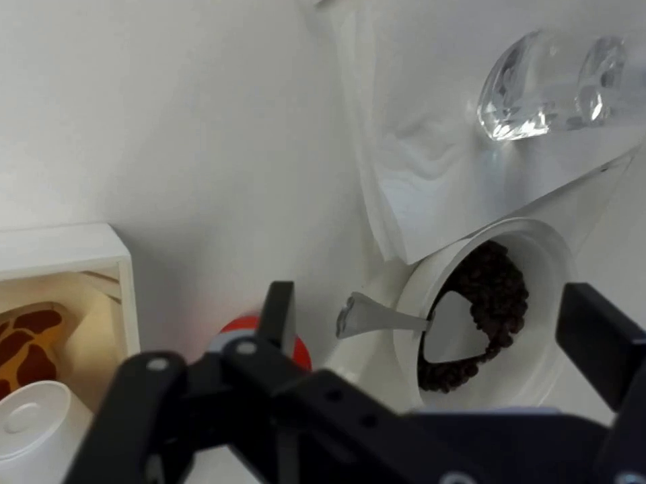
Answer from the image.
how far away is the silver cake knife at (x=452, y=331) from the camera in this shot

35 cm

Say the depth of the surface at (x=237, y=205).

26 cm

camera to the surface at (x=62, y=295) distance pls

23 cm

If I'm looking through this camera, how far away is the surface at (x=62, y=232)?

21 cm

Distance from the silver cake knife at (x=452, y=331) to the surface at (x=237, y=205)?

18 cm

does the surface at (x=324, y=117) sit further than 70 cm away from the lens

No

